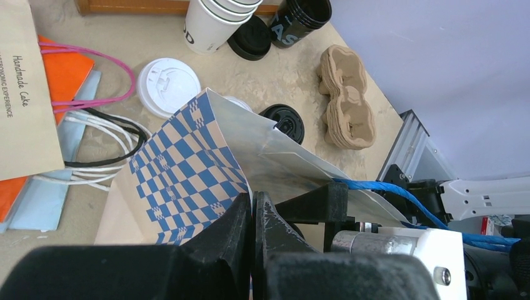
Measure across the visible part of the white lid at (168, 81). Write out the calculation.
True size ≈ 8.4 cm
Edge pixels: (143, 103), (188, 66)
Apparent size = sqrt((188 - 143)^2 + (103 - 66)^2) = 58 px
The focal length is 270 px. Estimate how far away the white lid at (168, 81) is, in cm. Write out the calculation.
Distance from the camera = focal length * true size / apparent size = 270 * 8.4 / 58 = 39.1 cm
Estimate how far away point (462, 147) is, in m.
0.730
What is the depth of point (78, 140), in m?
0.329
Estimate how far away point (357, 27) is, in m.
0.677
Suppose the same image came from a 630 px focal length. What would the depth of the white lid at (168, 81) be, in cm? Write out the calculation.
Distance from the camera = focal length * true size / apparent size = 630 * 8.4 / 58 = 91.2 cm
